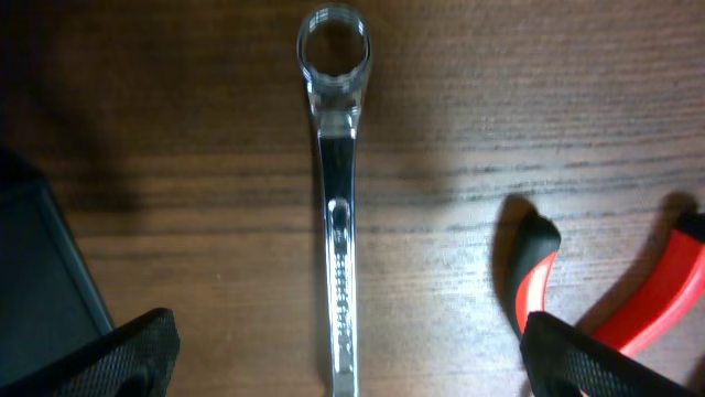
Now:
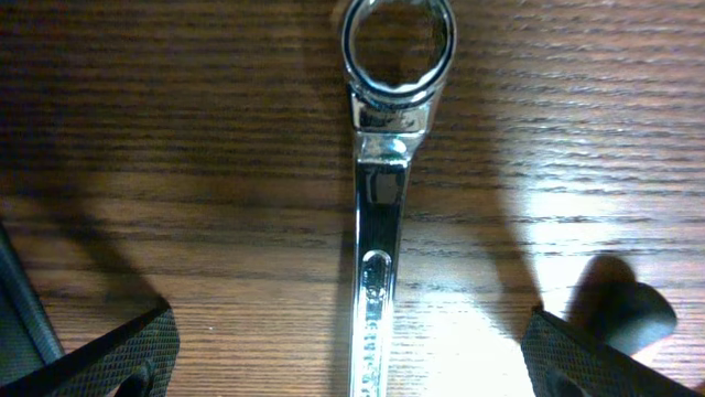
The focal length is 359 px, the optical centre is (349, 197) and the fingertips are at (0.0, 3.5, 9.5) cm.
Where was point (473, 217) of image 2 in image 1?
[410, 173]
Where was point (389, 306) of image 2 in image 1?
[352, 249]
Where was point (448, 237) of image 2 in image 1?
[394, 189]
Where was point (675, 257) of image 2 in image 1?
[564, 195]
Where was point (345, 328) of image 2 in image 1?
[322, 269]
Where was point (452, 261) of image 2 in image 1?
[399, 209]
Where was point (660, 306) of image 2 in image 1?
[553, 234]
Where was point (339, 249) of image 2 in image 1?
[313, 204]
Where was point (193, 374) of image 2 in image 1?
[208, 319]
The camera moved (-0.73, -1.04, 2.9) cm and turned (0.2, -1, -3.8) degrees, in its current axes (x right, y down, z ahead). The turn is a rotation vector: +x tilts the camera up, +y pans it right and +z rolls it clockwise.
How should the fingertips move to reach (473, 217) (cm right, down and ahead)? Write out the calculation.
Match in image 1: (410, 173)
Lens distortion: small
Without the rotation = (410, 173) rotated by (-0.2, 1, 3.8) degrees = (418, 178)
Disparity in x = 418 - 473 = -55 px
Pixels from centre = 418 - 349 = 69 px
Depth = (focal length × move right - pixels from centre × move ahead) / disparity = (359 × (-0.73) - 69 × 2.9) / (-55) = (-262.07 - 200.1) / (-55) = -462.17 / (-55) = 8.4 cm
Right of the camera = (x - centre x) × depth / focal length = (473 - 349) × 8.4 / 359 = 2.9 cm
Down from the camera = (y - centre y) × depth / focal length = (217 - 197) × 8.4 / 359 = 0.5 cm
Offset = (right, down, depth) - fingertips = (2.9, 0.5, 8.4) - (0.0, 3.5, 9.5) = (2.9, -3.0, -1.1) cm
Between the fingers? no
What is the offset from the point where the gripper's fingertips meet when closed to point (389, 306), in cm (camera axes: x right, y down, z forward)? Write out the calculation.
Match in image 1: (352, 249)
Lens distortion: small
Without the rotation = (352, 249) rotated by (-0.2, 1, 3.8) degrees = (355, 251)
Disparity in y = 251 - 306 = -55 px
Pixels from centre = 251 - 197 = 54 px
Depth = (focal length × move down - pixels from centre × move ahead) / disparity = (359 × (-1.04) - 54 × 2.9) / (-55) = (-373.36 - 156.6) / (-55) = -529.96 / (-55) = 9.6 cm
Right of the camera = (x - centre x) × depth / focal length = (389 - 349) × 9.6 / 359 = 1.1 cm
Down from the camera = (y - centre y) × depth / focal length = (306 - 197) × 9.6 / 359 = 2.9 cm
Offset = (right, down, depth) - fingertips = (1.1, 2.9, 9.6) - (0.0, 3.5, 9.5) = (1.1, -0.6, 0.1) cm
Between the fingers? yes
